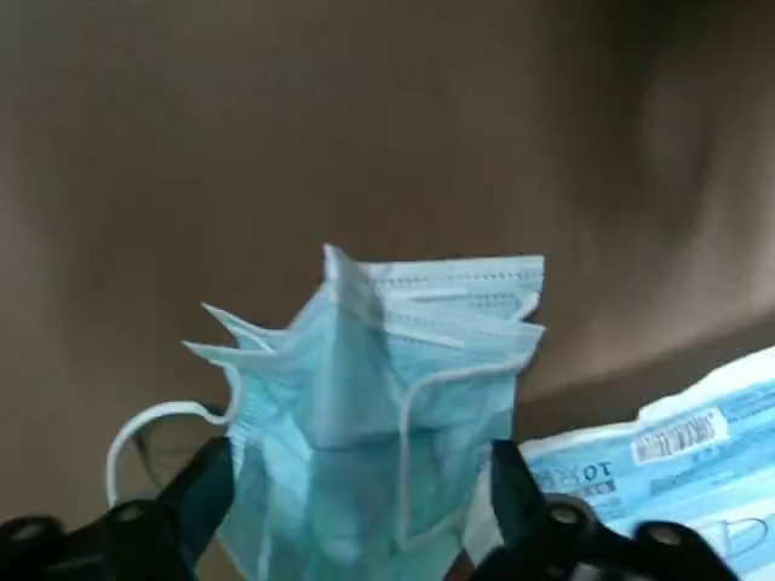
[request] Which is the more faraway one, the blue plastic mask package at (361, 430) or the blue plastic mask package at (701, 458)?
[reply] The blue plastic mask package at (701, 458).
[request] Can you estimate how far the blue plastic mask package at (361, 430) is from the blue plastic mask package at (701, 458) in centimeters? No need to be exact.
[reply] Roughly 12 centimeters.
